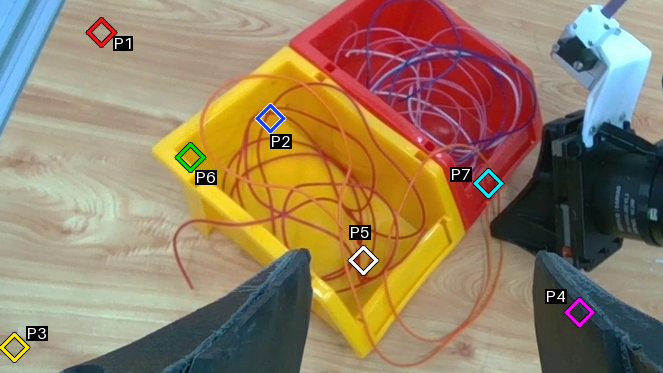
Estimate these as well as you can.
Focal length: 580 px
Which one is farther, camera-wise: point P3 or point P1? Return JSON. {"value": "point P1"}
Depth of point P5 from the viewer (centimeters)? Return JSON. {"value_cm": 43.3}
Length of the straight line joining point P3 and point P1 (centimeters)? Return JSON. {"value_cm": 24.9}
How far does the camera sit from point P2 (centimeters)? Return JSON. {"value_cm": 44.8}
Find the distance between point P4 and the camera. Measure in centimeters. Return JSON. {"value_cm": 10.0}
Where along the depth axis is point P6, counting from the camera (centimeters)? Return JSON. {"value_cm": 38.6}
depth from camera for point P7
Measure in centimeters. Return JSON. {"value_cm": 43.4}
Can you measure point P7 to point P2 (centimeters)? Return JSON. {"value_cm": 17.1}
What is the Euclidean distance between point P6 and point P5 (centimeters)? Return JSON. {"value_cm": 14.1}
